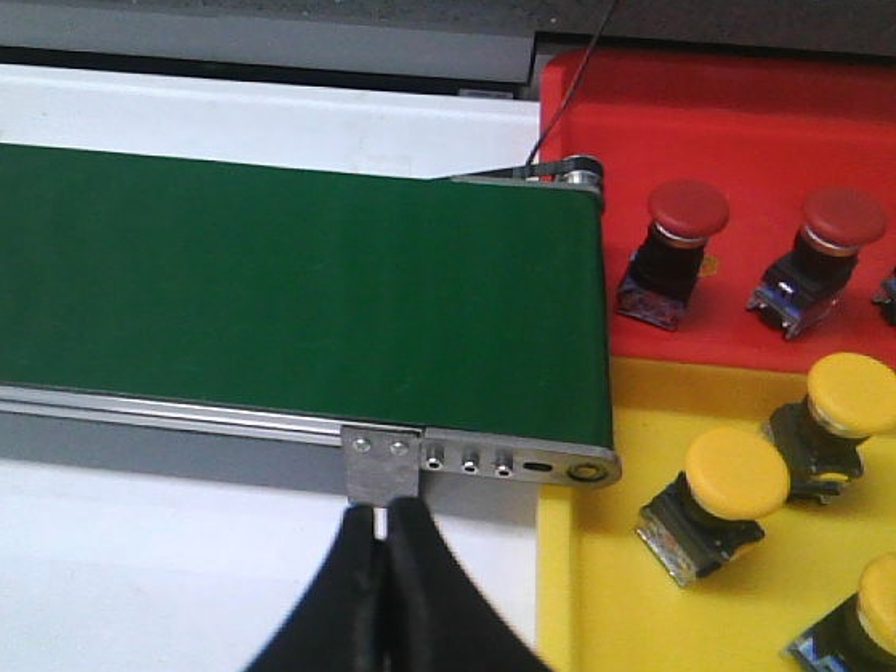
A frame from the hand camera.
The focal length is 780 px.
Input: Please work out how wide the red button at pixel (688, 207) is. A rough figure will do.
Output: 4 centimeters
